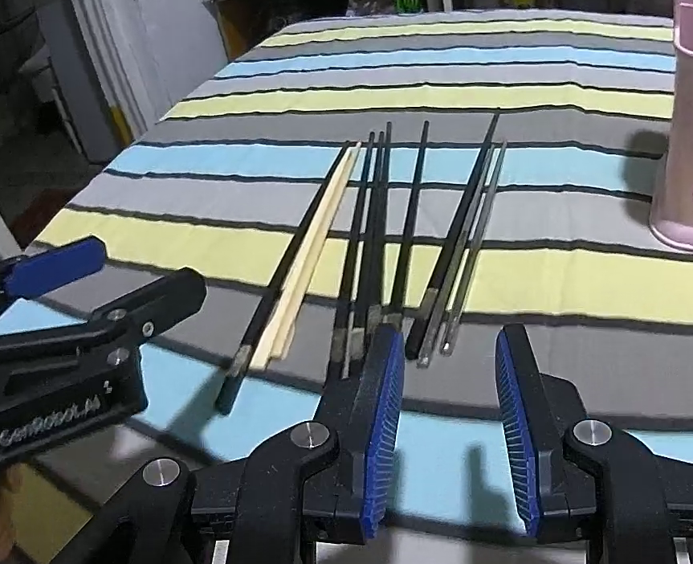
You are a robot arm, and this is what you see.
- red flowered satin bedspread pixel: not in view
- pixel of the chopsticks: (378, 239)
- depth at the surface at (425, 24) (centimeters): 57.2
